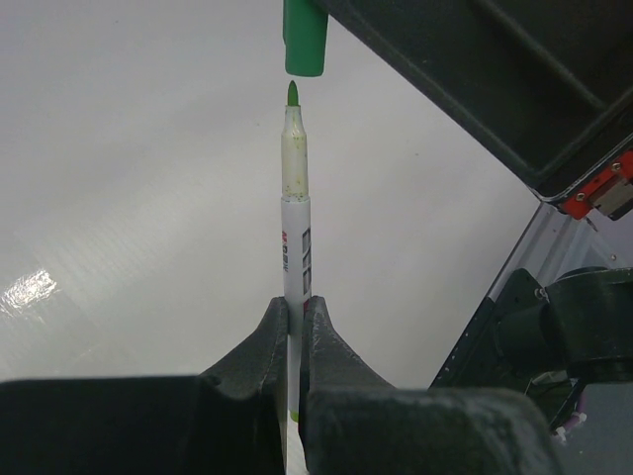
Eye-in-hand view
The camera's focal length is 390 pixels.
In camera coordinates, the green cap seen at (305, 38) has a depth of 9.9 centimeters.
In camera coordinates, point (501, 80) has a depth of 9.7 centimeters.
In camera coordinates, the white pen seen at (297, 227) has a depth of 12.8 centimeters.
In camera coordinates, point (594, 349) has a depth of 28.8 centimeters.
In camera coordinates, point (422, 127) has a depth of 50.0 centimeters.
